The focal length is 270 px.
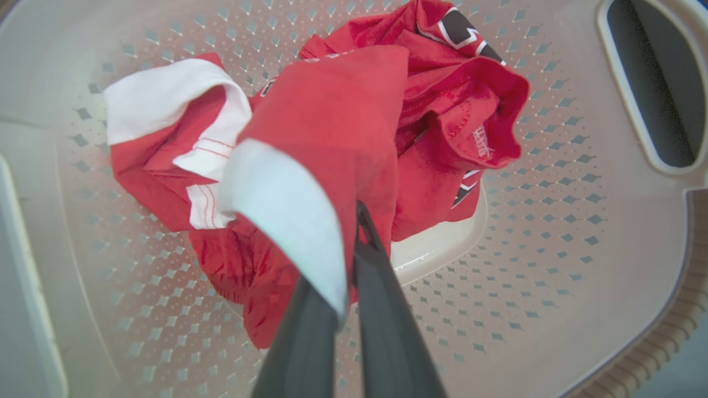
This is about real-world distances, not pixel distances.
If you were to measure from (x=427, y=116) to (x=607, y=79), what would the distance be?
0.101 metres

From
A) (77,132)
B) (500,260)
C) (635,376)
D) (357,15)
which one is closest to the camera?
(635,376)

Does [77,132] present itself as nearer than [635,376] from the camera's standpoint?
No

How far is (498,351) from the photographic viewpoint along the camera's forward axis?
0.134 meters

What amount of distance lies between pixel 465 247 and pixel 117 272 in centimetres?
24.5

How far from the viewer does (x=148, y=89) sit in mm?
127

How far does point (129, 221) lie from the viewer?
0.481 ft

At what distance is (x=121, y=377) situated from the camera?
0.109 metres

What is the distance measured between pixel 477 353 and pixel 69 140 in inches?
8.88

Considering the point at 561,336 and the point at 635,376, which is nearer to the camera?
the point at 635,376

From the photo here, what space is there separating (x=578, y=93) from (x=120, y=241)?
0.273 m

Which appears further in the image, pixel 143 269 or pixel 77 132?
pixel 143 269

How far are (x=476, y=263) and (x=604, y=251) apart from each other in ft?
0.278

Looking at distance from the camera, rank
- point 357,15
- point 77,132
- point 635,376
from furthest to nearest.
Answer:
point 357,15
point 77,132
point 635,376

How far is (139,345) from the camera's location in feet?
0.411

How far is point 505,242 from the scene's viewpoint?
215mm

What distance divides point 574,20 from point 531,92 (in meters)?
0.048

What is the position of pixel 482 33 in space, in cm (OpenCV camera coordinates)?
(9.0, -10.9, 18.3)

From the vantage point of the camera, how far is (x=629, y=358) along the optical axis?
0.108m

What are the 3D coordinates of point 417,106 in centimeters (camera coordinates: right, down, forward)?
(3.6, -4.8, 15.2)

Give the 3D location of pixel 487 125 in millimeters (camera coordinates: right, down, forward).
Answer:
(74, -37, 149)

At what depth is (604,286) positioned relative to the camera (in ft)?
0.458

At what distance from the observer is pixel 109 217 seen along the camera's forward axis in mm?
134
